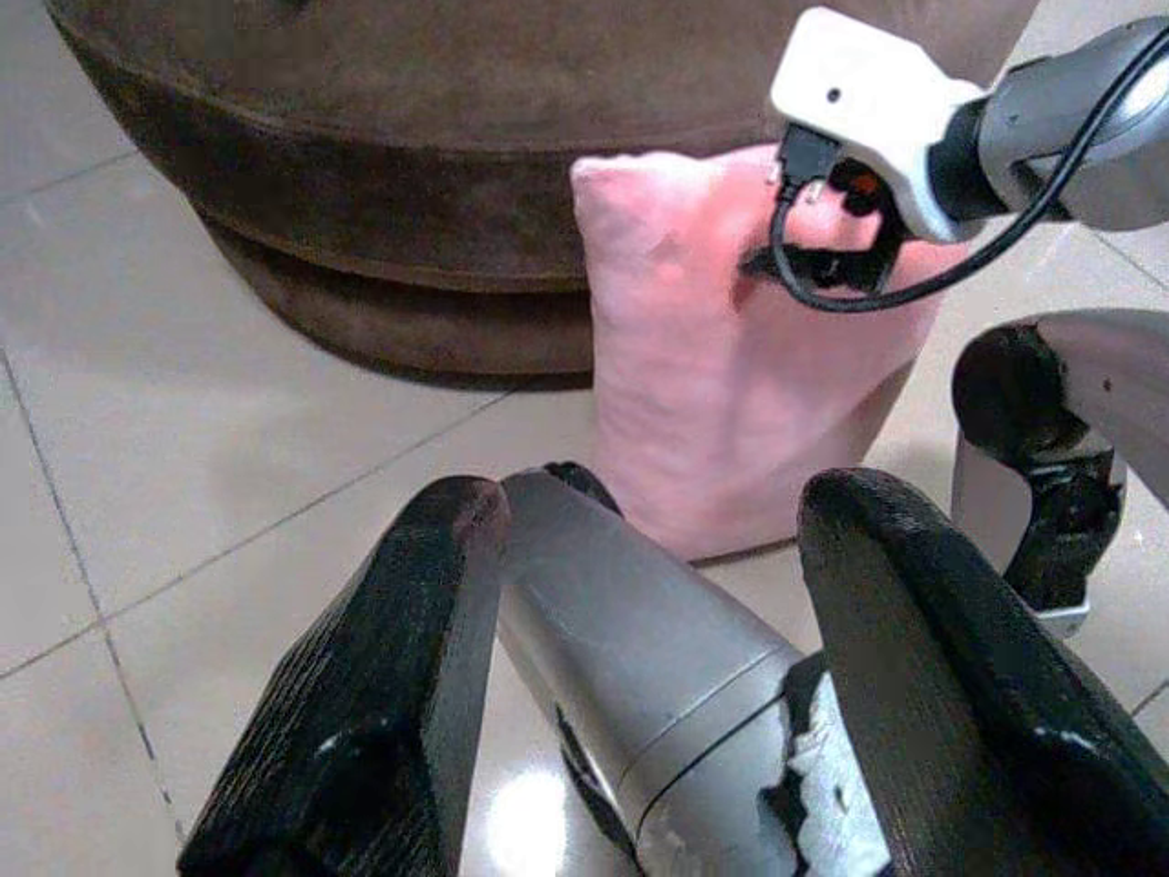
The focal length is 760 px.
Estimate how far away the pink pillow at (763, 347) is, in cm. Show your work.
Actual span ~ 22.2 cm
Opposite edges: (595, 361), (925, 335)
Span in pixels = sqrt((925 - 595)**2 + (361 - 335)**2) = 331 px
Distance from the camera = focal length * actual span / span in pixels = 760 * 22.2 / 331 = 51.0 cm
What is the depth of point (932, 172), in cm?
30.7
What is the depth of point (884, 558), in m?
0.08
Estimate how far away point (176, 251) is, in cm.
82.8
